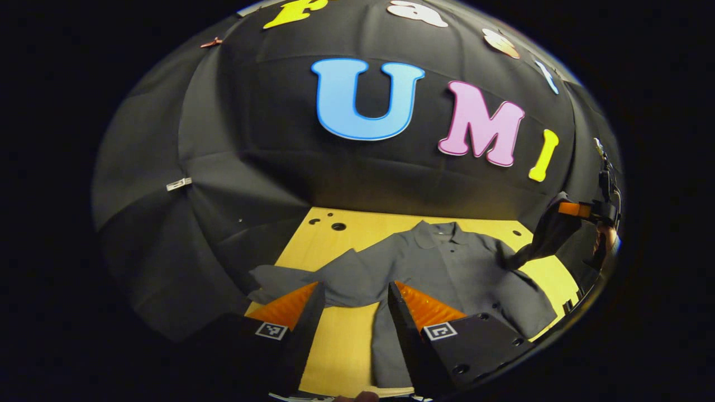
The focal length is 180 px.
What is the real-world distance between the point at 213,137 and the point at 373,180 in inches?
24.75

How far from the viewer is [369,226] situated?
0.65m

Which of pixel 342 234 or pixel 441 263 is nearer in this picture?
pixel 441 263

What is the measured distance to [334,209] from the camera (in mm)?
750

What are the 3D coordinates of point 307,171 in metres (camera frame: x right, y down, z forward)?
(-0.177, -0.139, 0.616)

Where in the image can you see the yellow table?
[341, 346]

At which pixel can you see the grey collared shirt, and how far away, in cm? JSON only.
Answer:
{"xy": [441, 268], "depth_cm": 45.8}

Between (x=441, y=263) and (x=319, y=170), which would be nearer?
(x=441, y=263)

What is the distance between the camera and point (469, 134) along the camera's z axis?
1.562 feet

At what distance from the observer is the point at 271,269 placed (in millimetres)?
386

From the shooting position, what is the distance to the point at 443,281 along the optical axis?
40.4cm

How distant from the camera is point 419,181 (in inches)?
24.36

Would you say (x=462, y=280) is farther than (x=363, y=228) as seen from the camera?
No

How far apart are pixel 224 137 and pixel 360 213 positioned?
641mm

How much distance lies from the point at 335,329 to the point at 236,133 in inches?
28.49

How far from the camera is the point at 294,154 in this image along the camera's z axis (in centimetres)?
56.8

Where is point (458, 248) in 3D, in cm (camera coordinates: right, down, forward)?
(35.8, 17.2, 54.2)

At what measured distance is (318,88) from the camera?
416mm

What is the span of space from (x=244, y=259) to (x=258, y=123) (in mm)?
595
